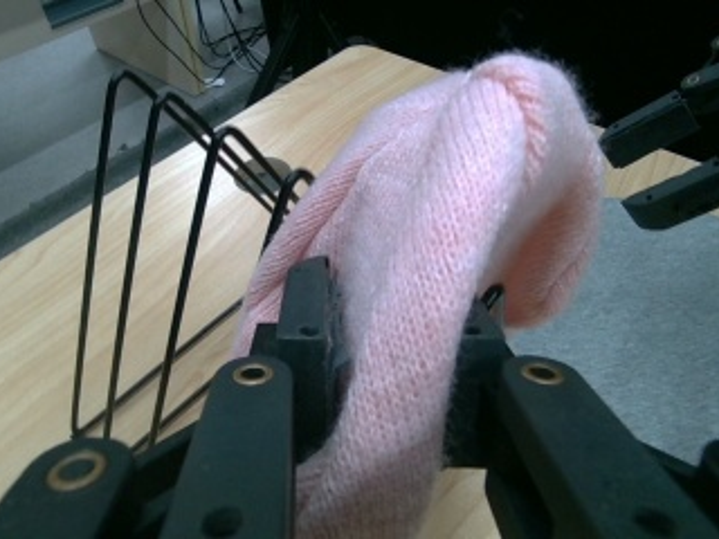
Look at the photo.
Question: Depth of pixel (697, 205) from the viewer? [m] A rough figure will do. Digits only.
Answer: 0.23

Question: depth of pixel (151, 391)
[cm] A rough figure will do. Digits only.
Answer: 28

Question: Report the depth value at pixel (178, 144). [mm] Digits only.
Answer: 1384

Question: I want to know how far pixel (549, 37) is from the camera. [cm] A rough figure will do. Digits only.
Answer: 120

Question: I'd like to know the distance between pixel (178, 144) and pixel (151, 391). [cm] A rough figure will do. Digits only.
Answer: 126

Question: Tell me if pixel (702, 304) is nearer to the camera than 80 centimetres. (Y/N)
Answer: Y

